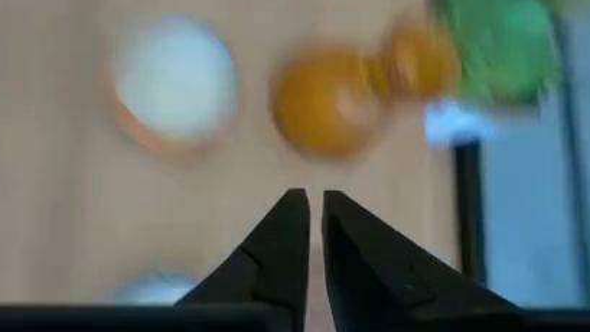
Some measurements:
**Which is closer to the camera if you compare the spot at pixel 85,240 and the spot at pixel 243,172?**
The spot at pixel 85,240

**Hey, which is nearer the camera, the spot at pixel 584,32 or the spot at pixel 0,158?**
The spot at pixel 0,158

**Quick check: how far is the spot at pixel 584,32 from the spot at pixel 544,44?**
Around 169.3 cm

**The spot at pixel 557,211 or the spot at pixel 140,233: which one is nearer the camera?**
The spot at pixel 140,233

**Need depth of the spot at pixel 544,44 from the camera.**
Around 33.0 cm

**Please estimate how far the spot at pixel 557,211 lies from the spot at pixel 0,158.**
Around 165.4 cm

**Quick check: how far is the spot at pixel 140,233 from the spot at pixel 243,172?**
Around 6.0 cm

